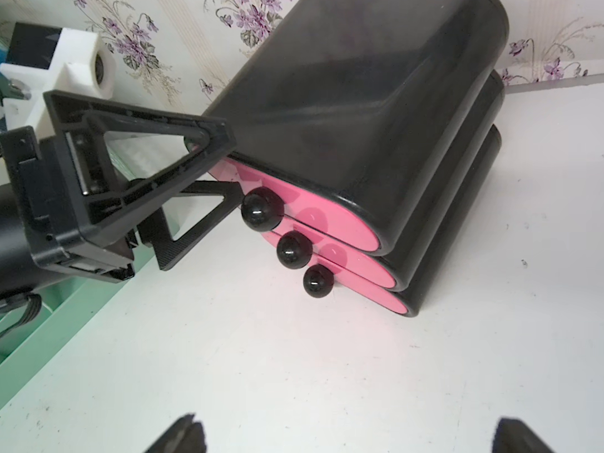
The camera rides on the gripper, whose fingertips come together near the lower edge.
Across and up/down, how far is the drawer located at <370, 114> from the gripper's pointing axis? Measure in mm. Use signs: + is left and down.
-17, -40
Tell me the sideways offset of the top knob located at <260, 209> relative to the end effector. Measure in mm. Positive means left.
+56
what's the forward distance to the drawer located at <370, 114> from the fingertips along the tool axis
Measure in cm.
18.0
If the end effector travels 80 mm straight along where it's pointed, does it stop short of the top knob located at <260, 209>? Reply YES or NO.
YES
